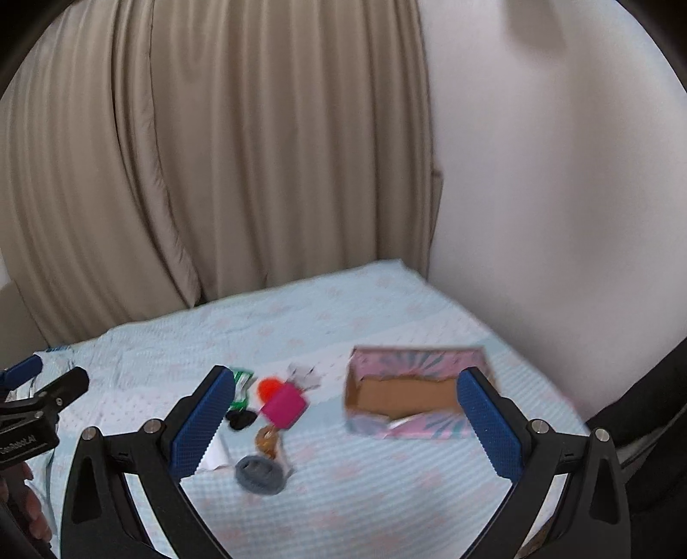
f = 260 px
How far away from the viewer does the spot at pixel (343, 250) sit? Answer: Approx. 44.2 inches
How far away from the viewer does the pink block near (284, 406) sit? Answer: Approx. 20.7 inches
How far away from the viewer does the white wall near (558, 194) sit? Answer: Approx. 19.7 inches
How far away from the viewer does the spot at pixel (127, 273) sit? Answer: Approx. 31.5 inches
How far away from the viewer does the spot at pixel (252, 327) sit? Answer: Approx. 32.2 inches
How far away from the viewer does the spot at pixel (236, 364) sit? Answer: Approx. 27.0 inches
